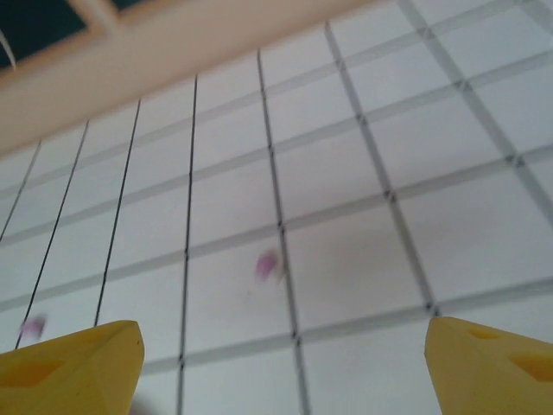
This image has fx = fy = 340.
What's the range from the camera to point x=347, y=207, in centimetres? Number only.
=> 30
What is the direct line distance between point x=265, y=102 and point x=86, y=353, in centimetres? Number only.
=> 38
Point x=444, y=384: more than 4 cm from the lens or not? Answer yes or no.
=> Yes
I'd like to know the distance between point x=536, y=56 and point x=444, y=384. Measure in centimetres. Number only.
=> 36
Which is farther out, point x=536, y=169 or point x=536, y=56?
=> point x=536, y=56
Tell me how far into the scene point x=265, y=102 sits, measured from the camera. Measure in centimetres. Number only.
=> 42
